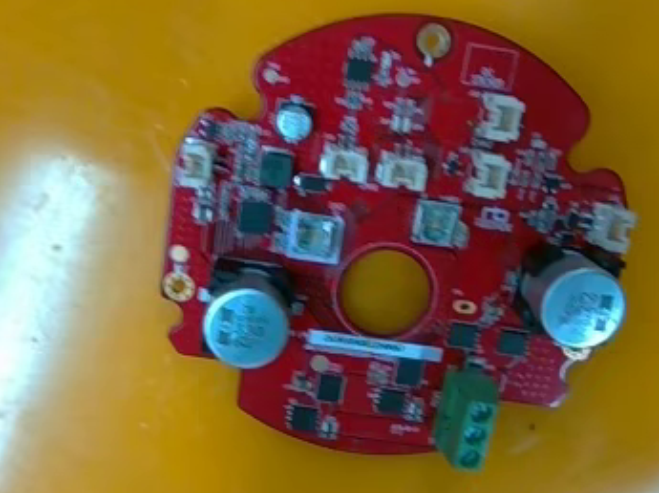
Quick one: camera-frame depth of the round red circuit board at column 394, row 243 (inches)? approx. 5.9 in
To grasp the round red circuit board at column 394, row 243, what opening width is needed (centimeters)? approx. 8.9 cm
